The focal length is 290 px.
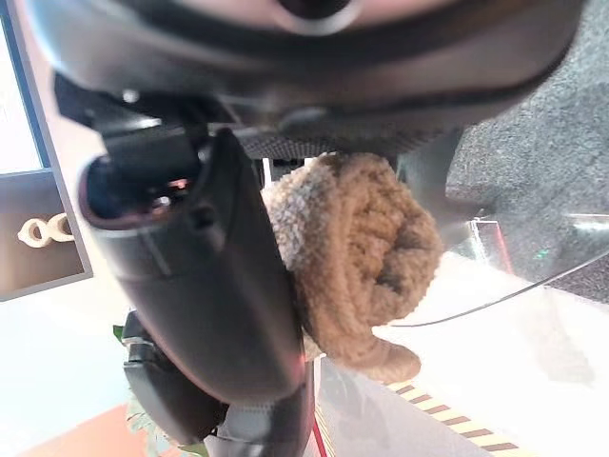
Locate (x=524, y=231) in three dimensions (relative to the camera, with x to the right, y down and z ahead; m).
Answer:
(0.451, -0.006, 0.577)

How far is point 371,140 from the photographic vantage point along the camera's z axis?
0.08 metres

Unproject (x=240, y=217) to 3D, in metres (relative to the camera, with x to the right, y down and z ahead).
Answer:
(-0.015, -0.004, 0.069)

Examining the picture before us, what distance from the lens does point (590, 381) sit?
1.758 feet

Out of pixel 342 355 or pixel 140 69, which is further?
pixel 342 355

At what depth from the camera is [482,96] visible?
4.9 cm

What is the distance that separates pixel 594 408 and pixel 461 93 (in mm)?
817

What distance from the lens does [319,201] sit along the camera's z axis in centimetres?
9.3

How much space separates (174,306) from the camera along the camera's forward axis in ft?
0.23

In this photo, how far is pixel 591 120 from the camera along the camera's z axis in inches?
18.09

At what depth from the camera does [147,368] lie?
16.8 centimetres

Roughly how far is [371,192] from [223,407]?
0.642 ft

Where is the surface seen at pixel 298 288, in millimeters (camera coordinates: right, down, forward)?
(-1, 18, 94)

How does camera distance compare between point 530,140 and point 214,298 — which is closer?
point 214,298

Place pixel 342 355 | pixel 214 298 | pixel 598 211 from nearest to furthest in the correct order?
pixel 214 298, pixel 342 355, pixel 598 211

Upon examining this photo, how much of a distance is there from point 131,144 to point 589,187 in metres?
0.67

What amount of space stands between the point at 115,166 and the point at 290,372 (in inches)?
2.95

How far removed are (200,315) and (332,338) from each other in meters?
0.04

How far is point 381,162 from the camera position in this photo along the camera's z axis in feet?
0.30

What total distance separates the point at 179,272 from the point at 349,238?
0.05 metres

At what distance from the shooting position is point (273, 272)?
8.3 cm

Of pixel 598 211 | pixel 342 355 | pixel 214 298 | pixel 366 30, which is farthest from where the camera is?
pixel 598 211
